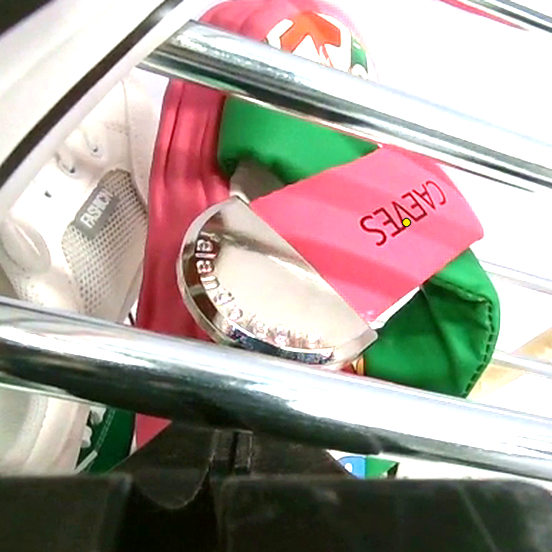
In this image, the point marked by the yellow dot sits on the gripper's right.
